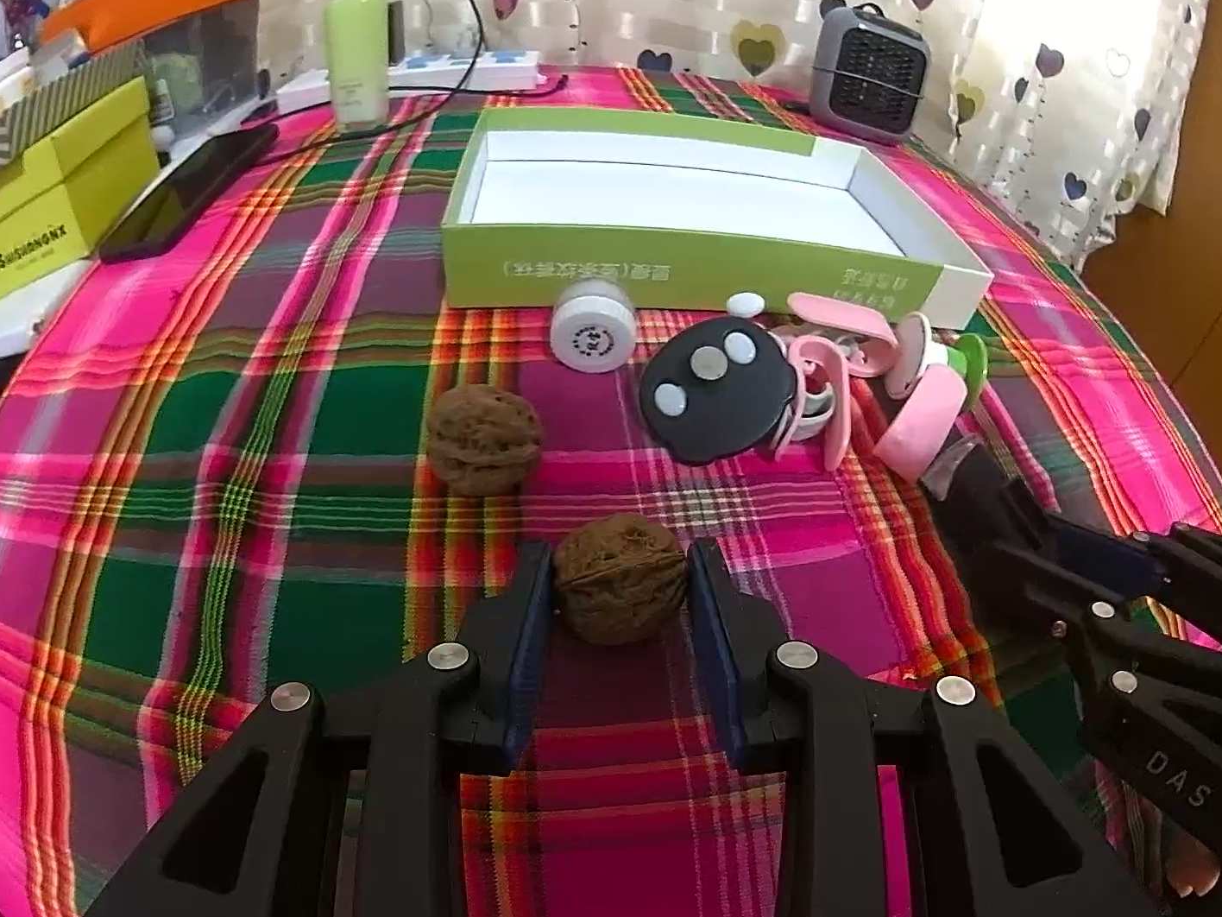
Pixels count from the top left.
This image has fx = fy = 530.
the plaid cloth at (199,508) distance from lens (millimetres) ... 123
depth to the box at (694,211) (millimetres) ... 259
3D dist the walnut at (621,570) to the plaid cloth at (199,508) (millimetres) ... 130
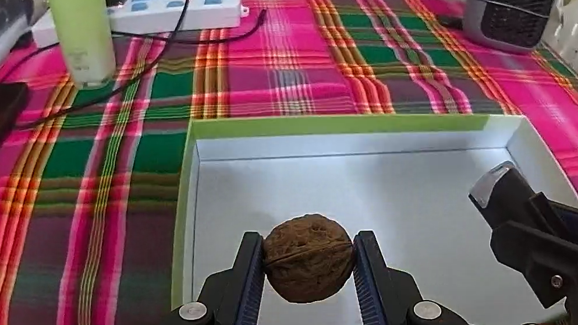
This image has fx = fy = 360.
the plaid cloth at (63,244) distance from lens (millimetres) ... 173
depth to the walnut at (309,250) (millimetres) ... 105
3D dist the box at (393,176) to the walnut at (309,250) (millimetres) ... 138
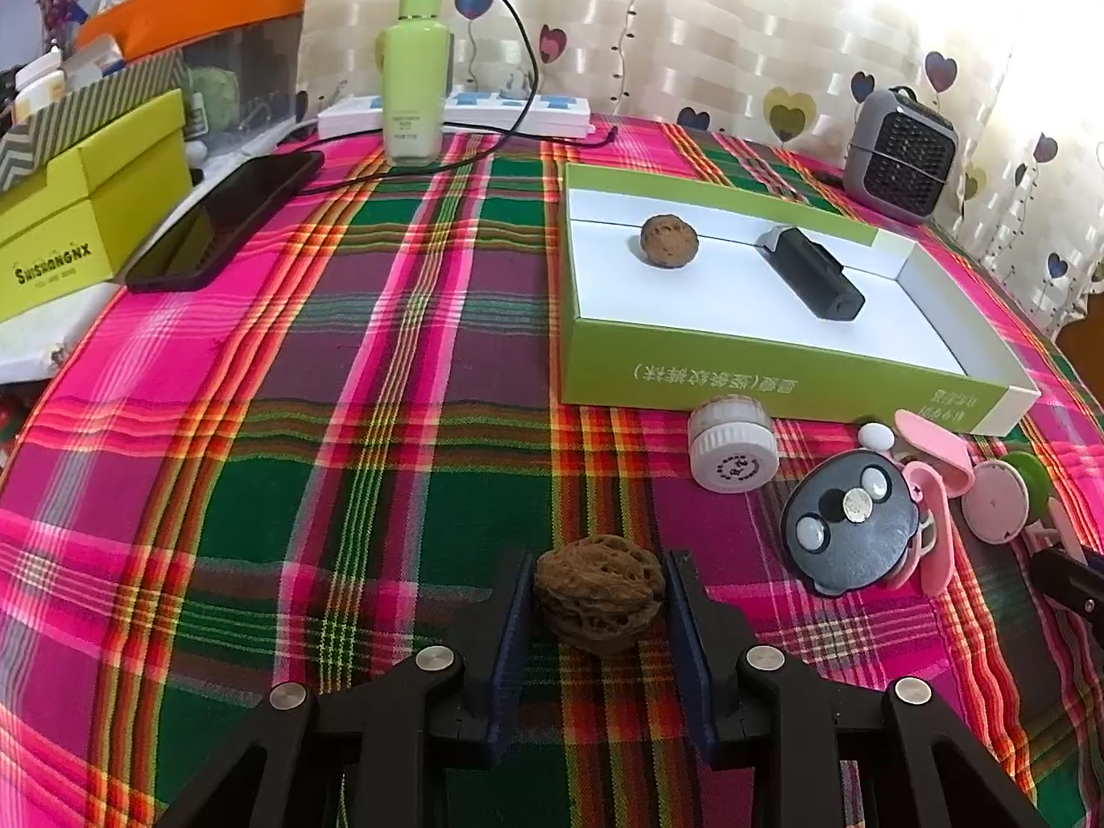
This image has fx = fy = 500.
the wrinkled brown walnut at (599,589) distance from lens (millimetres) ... 102
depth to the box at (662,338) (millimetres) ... 147
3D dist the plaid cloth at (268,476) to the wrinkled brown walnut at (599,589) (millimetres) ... 110
